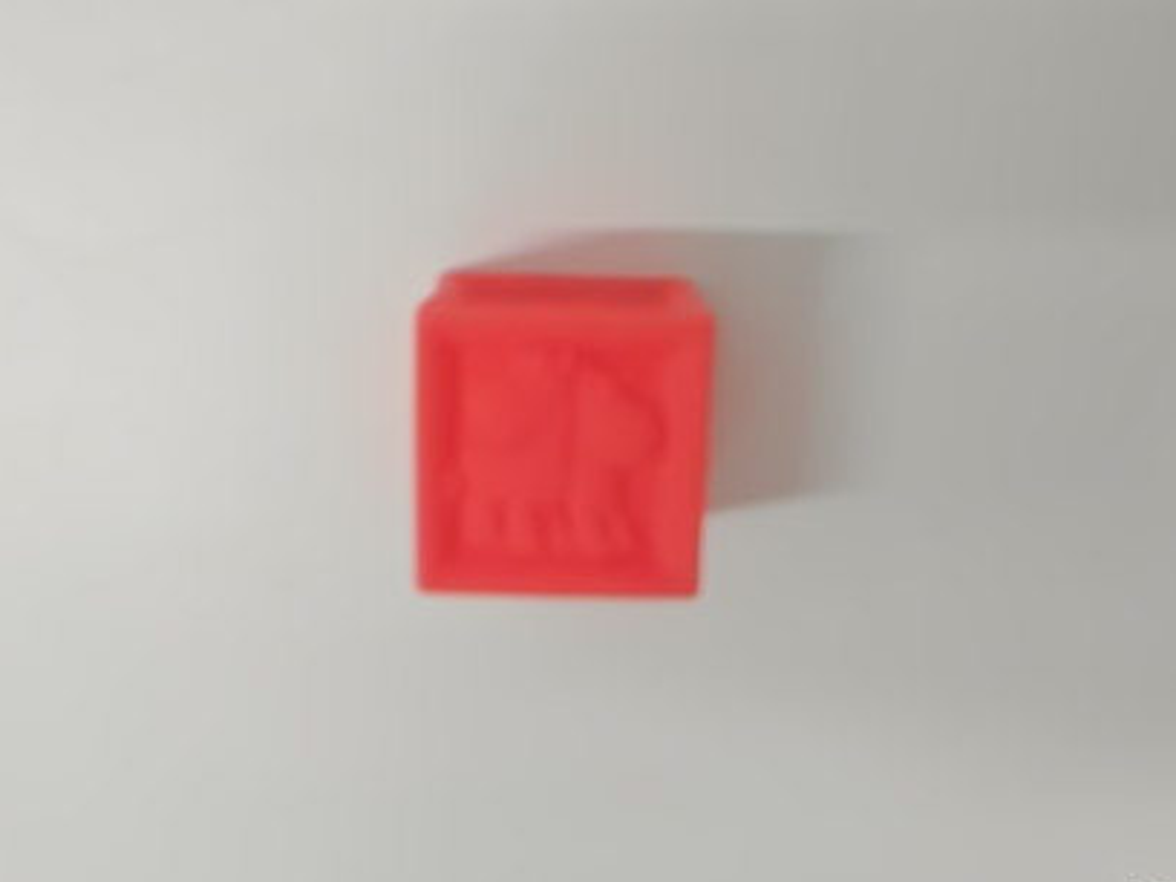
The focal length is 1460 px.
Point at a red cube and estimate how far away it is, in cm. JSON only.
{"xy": [563, 384], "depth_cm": 26.1}
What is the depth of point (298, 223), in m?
0.306
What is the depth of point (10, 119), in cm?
30.0
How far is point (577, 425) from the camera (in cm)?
26.4
